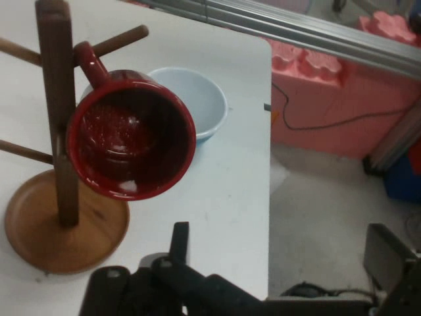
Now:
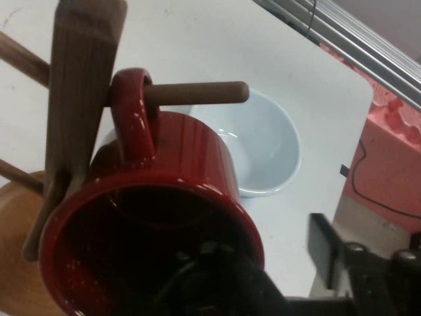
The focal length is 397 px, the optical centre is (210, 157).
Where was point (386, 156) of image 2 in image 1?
[312, 100]
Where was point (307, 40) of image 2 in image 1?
[206, 24]
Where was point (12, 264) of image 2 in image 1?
[43, 242]
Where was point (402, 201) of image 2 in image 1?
[342, 133]
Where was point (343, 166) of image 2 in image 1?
[265, 104]
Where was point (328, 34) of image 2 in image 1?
[224, 17]
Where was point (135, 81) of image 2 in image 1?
[84, 47]
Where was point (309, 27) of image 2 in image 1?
[206, 16]
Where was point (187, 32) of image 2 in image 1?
hidden
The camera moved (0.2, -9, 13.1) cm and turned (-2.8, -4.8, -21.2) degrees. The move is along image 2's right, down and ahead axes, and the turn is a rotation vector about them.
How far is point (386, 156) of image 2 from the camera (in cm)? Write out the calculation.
Match in image 1: (312, 100)
Lens distortion: small
With the camera's turn undone = (312, 100) rotated by (2.8, 4.8, 21.2) degrees = (366, 127)
Parallax in y = 127 - 156 = -29 px
Pixels from centre = 127 - 157 = -30 px
Depth = (focal length · move down - pixels from centre · move ahead) / parallax = (397 · (-9) - (-30) · 13.1) / (-29) = (-3573 - (-393)) / (-29) = -3180 / (-29) = 109.7 cm
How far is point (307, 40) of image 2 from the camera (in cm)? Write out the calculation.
Match in image 1: (206, 24)
Lens distortion: small
With the camera's turn undone = (206, 24) rotated by (2.8, 4.8, 21.2) degrees = (292, 15)
Parallax in y = 15 - 40 = -25 px
Pixels from centre = 15 - 157 = -142 px
Depth = (focal length · move down - pixels from centre · move ahead) / parallax = (397 · (-9) - (-142) · 13.1) / (-25) = (-3573 - (-1860.2)) / (-25) = -1712.8 / (-25) = 68.5 cm
